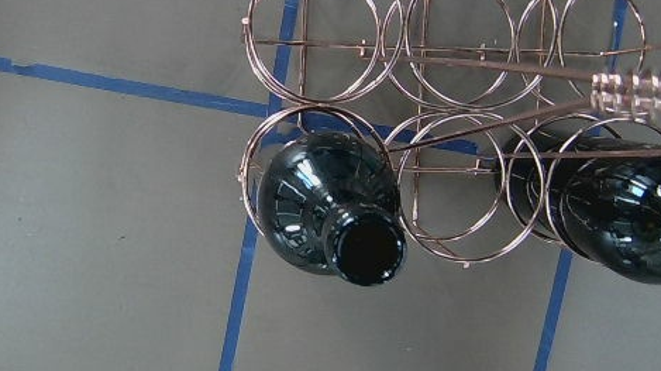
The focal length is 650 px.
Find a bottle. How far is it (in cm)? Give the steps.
Pixel: (329, 192)
Edge pixels: (260, 219), (399, 202)
Size in the image = sqrt((399 - 260)^2 + (219 - 202)^2) = 140 px
Physical size ≈ 6.7 cm
Distance from the camera = focal length * physical size / size in the image = 650 * 6.7 / 140 = 31.1 cm
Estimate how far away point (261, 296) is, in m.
0.483
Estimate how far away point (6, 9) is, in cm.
45.6
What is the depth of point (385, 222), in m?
0.225
